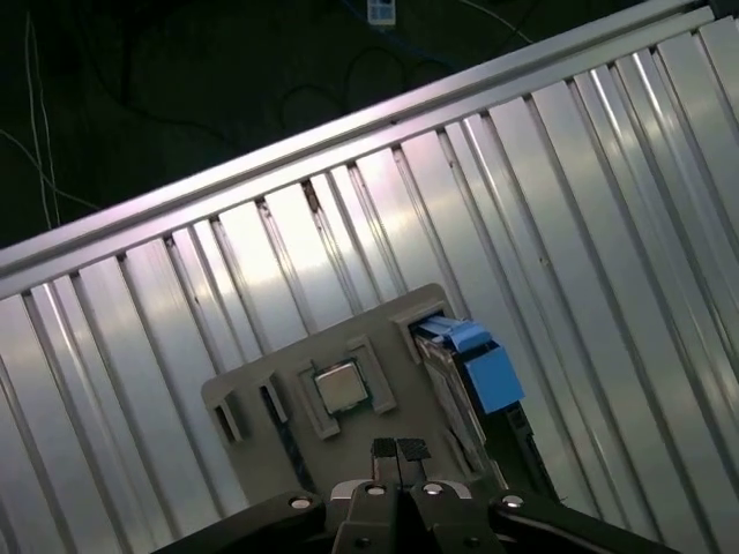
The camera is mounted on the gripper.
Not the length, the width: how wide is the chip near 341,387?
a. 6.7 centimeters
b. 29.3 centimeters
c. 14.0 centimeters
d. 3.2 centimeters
d
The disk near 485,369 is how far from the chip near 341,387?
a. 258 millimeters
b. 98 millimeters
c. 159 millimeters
c
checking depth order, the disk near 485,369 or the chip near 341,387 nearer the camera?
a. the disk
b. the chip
a
